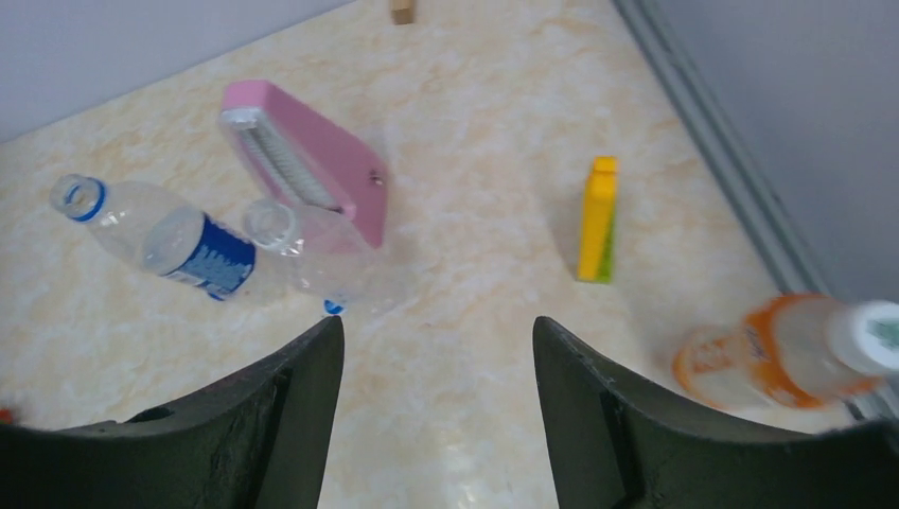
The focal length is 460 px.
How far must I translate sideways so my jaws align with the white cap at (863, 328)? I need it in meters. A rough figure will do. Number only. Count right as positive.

0.18

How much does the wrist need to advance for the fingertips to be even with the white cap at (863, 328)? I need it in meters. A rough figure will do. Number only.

0.02

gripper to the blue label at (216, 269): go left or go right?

left

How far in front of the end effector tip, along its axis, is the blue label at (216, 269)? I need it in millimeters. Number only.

171

